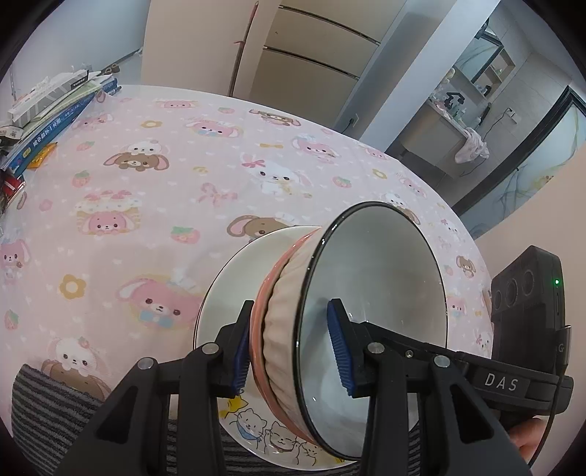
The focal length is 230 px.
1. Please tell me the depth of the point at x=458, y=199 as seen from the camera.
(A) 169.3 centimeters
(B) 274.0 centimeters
A
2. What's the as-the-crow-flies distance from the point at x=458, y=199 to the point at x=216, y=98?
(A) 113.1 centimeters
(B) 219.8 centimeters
B
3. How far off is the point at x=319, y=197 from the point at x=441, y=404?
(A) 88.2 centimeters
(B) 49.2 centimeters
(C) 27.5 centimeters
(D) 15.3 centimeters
C
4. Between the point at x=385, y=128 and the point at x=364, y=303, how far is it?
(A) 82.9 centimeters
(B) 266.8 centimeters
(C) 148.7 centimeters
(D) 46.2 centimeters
C
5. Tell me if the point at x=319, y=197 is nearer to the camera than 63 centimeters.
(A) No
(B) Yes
B
